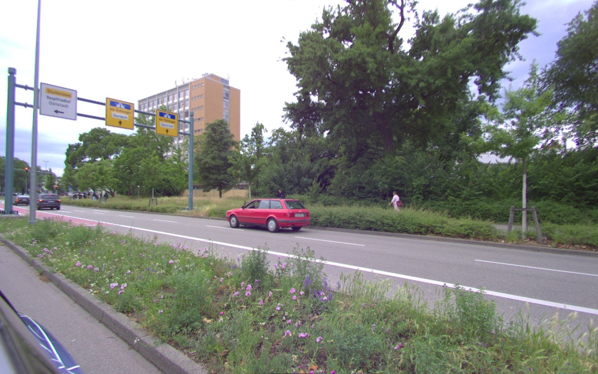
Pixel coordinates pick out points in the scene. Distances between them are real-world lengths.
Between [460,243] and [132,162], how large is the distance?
52.4 metres

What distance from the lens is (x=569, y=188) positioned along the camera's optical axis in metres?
14.4

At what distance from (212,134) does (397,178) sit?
96.7 ft

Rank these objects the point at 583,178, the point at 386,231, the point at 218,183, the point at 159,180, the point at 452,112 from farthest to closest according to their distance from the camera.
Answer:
the point at 218,183, the point at 159,180, the point at 452,112, the point at 583,178, the point at 386,231

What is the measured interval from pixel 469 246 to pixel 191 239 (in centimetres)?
894

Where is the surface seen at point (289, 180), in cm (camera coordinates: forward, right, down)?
(3033, -48, -50)

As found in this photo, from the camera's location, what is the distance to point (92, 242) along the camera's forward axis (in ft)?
26.6

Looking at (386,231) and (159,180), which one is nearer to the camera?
(386,231)

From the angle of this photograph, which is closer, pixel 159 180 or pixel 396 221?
pixel 396 221

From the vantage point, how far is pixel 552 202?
14.5 m

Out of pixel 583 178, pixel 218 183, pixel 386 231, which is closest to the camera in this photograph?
pixel 386 231

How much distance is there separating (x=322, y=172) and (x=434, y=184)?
56.3 ft

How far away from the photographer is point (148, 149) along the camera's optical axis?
5166 centimetres

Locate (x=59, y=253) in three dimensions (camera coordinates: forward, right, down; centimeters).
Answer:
(658, -496, 140)

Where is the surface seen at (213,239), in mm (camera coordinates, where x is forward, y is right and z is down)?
(10587, -2756, 1784)

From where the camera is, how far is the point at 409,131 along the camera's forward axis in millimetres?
26050

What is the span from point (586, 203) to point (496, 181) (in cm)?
366

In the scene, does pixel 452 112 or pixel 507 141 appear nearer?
pixel 507 141

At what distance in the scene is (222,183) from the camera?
132 feet

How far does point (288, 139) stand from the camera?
122 feet

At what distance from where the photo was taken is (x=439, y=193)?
703 inches

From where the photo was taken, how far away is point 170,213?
985 inches

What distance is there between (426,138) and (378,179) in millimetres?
7850
